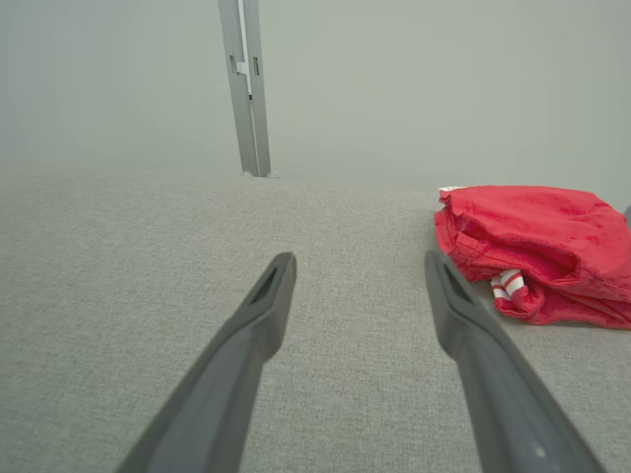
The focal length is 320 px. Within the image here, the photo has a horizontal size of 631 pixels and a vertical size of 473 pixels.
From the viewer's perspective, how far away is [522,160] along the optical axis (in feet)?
2.35

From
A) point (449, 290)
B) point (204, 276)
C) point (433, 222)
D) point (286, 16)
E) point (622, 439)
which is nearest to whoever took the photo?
point (449, 290)

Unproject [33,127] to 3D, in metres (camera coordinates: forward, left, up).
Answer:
(0.868, 0.724, 0.282)

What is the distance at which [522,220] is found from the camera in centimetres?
24.9

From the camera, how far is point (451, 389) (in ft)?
0.65

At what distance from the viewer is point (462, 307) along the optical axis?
0.08 meters

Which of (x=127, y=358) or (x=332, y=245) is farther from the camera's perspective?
(x=332, y=245)

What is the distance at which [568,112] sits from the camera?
0.65 metres

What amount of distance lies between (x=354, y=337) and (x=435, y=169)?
2.088ft

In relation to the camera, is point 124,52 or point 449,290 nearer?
point 449,290

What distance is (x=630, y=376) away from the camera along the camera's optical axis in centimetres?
20.1

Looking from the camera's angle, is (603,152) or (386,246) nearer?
(386,246)

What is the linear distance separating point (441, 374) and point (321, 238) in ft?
0.57

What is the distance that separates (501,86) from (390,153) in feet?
0.89

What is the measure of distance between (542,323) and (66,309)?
36.7 centimetres

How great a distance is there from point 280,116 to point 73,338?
24.85 inches

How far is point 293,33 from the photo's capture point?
66.0 cm

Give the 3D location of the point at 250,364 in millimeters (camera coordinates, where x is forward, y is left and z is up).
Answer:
(72, 14, -28)

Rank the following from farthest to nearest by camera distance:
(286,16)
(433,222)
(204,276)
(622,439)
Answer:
(286,16)
(433,222)
(204,276)
(622,439)

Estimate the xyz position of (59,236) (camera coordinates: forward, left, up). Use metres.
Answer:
(0.340, 0.255, 0.000)

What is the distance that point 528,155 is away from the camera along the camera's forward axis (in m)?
0.71

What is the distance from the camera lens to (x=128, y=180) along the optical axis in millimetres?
468

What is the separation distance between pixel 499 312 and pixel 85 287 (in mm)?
336
